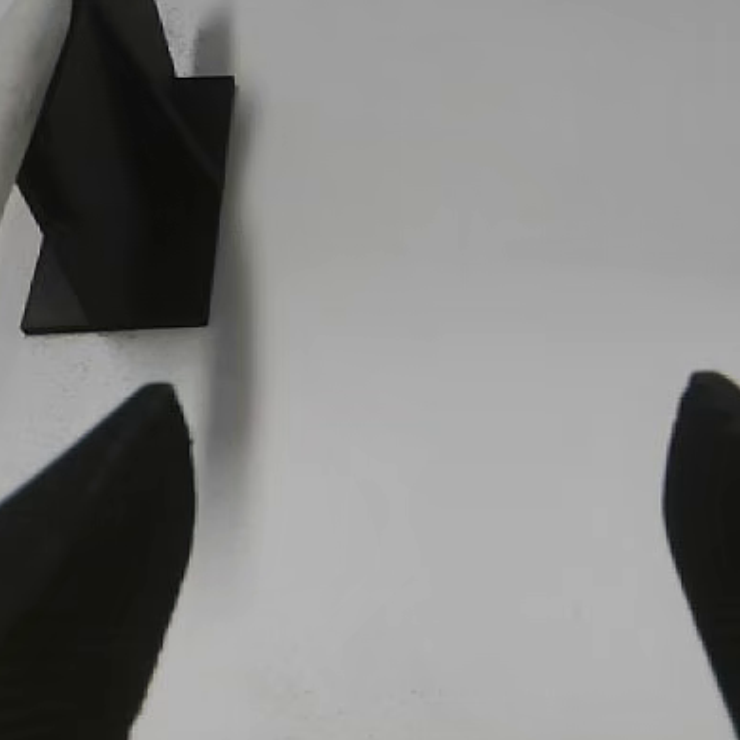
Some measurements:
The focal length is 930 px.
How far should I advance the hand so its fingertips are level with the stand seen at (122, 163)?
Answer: 0.268 m
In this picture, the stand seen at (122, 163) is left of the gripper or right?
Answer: left
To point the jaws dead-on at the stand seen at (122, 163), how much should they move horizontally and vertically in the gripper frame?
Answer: left: 0.124 m, down: 0.049 m
